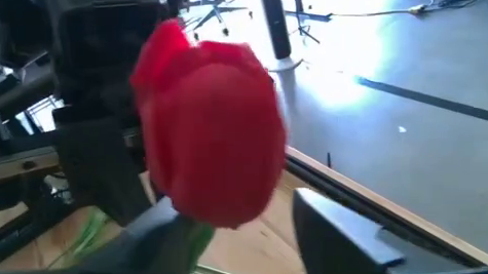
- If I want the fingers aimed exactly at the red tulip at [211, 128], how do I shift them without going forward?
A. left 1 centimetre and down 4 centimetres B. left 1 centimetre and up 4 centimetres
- B
